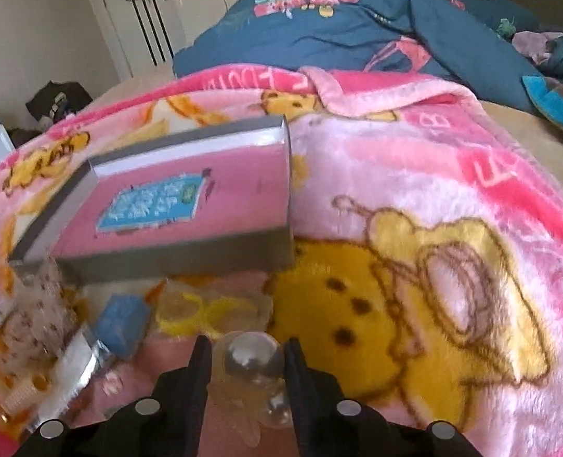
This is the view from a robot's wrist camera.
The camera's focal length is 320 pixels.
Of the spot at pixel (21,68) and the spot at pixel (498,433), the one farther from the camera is the spot at pixel (21,68).
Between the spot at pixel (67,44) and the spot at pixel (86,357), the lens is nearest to the spot at pixel (86,357).
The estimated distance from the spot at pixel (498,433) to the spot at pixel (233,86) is 61 centimeters.
